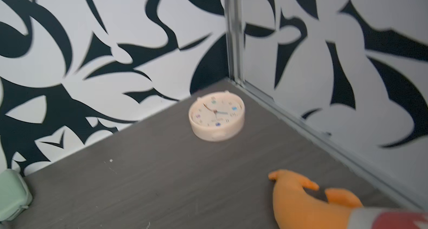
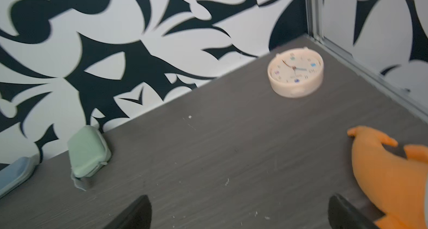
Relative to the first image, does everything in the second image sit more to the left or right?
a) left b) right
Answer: b)
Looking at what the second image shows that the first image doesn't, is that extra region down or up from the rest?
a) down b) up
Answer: a)
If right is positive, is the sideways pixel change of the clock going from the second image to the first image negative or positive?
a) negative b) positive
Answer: a)
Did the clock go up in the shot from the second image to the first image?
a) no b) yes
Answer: a)
